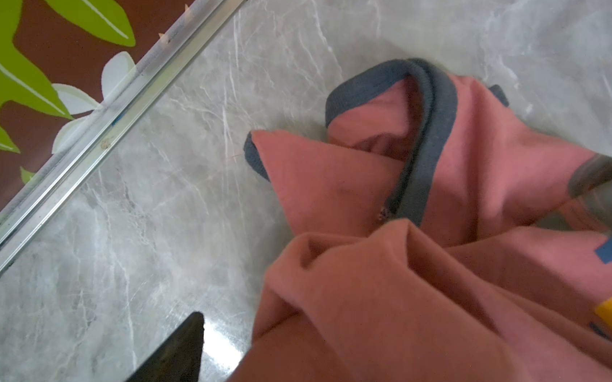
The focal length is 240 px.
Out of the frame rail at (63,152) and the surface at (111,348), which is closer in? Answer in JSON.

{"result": "surface at (111,348)"}

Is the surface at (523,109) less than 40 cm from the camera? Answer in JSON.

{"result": true}

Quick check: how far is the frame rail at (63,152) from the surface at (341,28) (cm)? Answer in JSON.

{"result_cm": 26.1}

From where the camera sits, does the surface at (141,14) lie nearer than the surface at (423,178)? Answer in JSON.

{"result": false}

